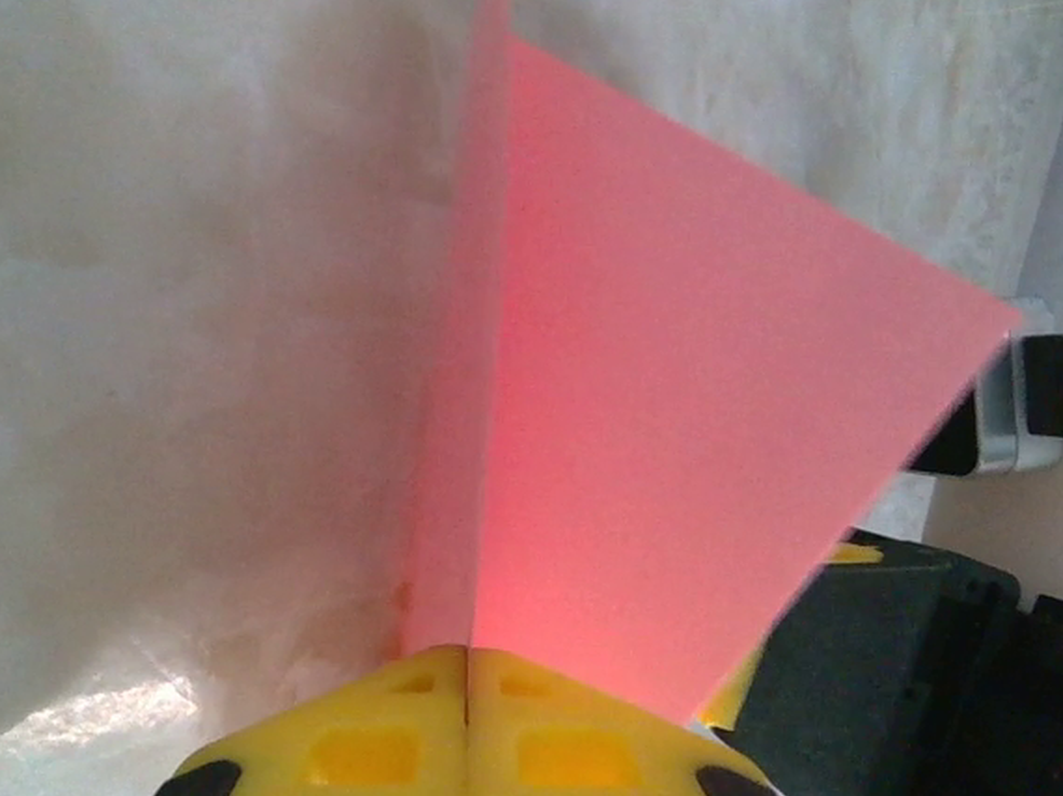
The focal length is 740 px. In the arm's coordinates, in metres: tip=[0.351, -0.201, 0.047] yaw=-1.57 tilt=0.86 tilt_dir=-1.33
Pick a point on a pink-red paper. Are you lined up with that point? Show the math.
Pink-red paper: pixel (690, 366)
Going straight down, the gripper lands at: (313, 600)
Error right in the image ≈ 0.033 m
Error up in the image ≈ 0.038 m
Image right, in the arm's axes = (cos(yaw), sin(yaw)) = (cos(-1.57), sin(-1.57)) = (0.001, -1.000)
Image up, in the arm's axes = (-sin(yaw), cos(yaw)) = (1.000, 0.001)
Move = error right × image right + error up × image up = 0.033 × (0.001, -1.000) + 0.038 × (1.000, 0.001) = (0.038, -0.033) m
Target = tip + move = (0.351, -0.201) + (0.038, -0.033) = (0.389, -0.234) m
Distance to move = √(0.038² + (-0.033)²) = 0.050 m
Lined up (within 0.02 m)? 0.050 ≥ 0.02, so no
